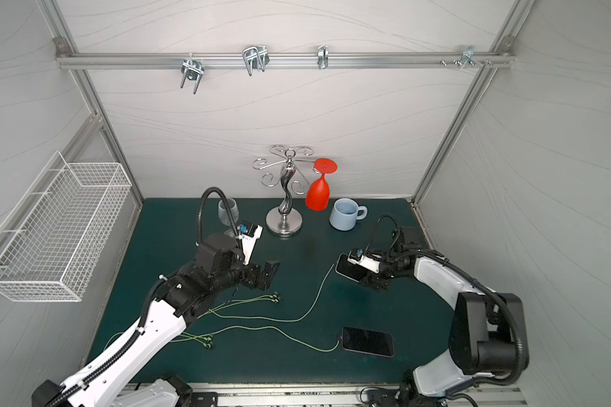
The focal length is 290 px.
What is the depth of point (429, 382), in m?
0.619
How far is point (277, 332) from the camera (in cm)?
88.6
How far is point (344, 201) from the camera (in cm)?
112.6
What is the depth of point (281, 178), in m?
0.974
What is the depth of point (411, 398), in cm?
67.5
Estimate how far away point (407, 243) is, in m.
0.750
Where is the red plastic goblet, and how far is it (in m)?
(318, 192), 0.993 m
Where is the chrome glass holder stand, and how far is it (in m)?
(286, 222), 1.158 m
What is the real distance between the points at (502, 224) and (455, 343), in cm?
51.7
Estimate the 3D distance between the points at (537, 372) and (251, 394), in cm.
73.0
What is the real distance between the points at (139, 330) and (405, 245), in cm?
63.8
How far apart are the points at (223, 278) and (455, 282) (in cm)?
44.5
